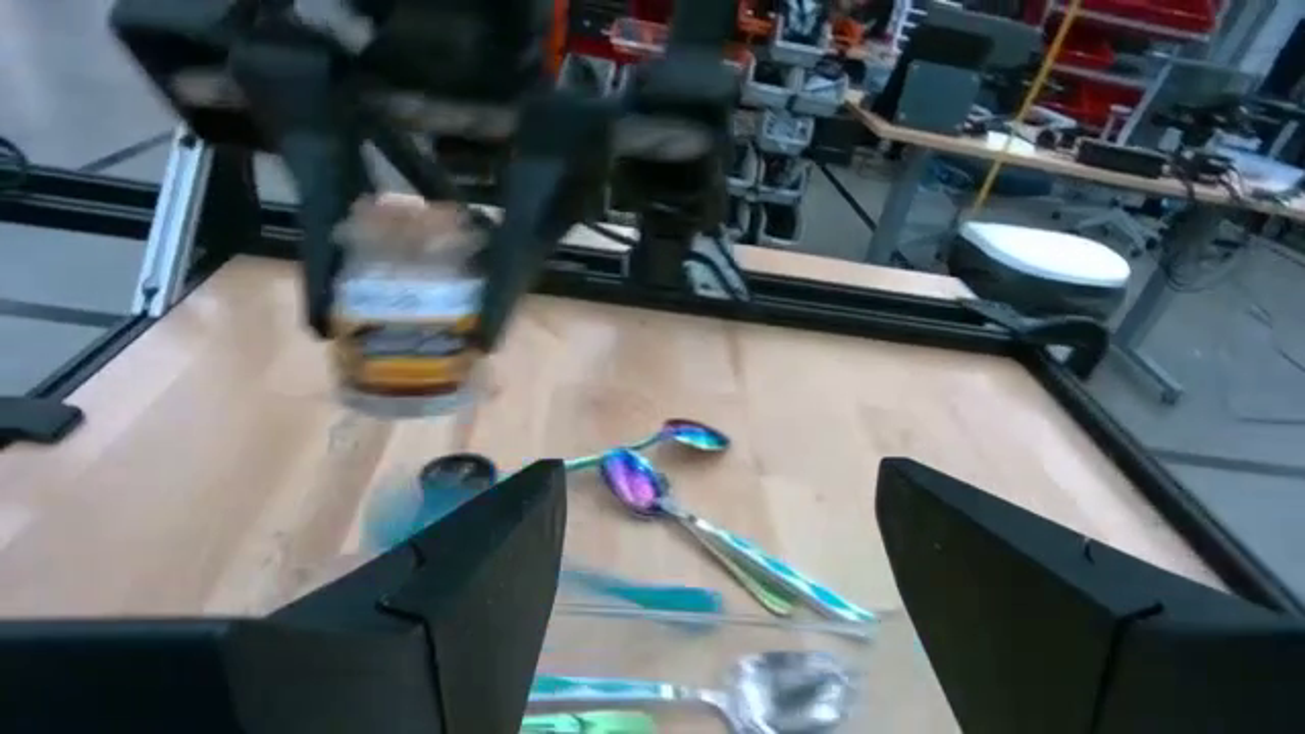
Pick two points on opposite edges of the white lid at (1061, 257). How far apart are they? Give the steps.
True size ≈ 43.8 cm
Edges: (965, 238), (1127, 270)
Apparent size = √((1127 - 965)² + (270 - 238)²) = 165 px
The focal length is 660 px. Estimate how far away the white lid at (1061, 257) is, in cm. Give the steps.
Distance from the camera = focal length × true size / apparent size = 660 × 43.8 / 165 = 175.2 cm
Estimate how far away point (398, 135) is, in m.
0.228
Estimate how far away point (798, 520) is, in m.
0.404
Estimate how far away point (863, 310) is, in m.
0.640
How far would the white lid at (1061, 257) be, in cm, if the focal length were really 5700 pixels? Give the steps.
Distance from the camera = focal length × true size / apparent size = 5700 × 43.8 / 165 = 1513.1 cm
